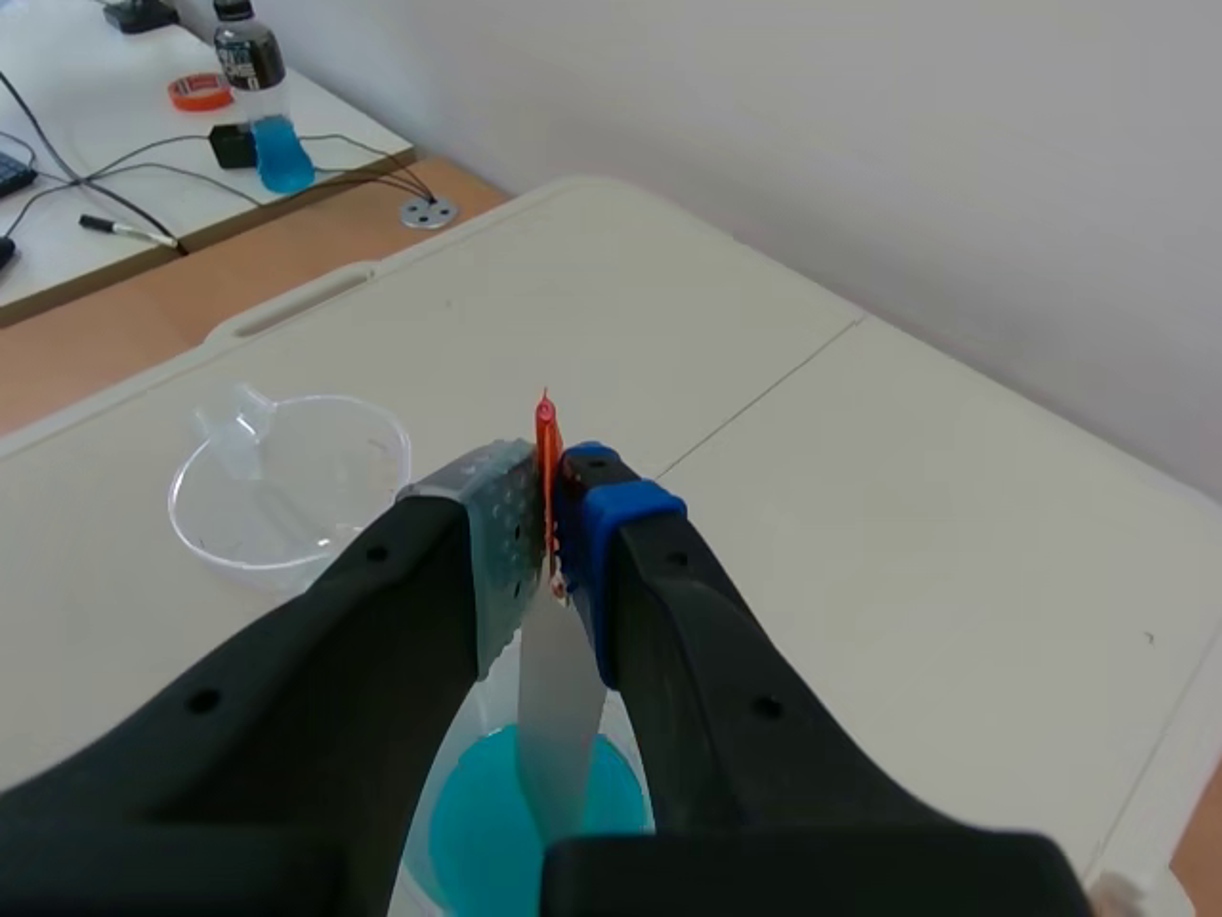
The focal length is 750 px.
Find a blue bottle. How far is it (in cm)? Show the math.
Position in the image: (249, 48)
Endpoints: (239, 101), (285, 87)
Size in the image = √((285 − 239)² + (101 − 87)²) = 48 px
Physical size ≈ 5.8 cm
Depth = focal length × physical size ÷ size in the image = 750 × 5.8 ÷ 48 = 90.6 cm
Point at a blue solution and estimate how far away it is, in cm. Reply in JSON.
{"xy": [287, 170], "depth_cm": 96.6}
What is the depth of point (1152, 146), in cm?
45.5
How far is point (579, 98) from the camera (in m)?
0.799
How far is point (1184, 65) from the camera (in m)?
0.425
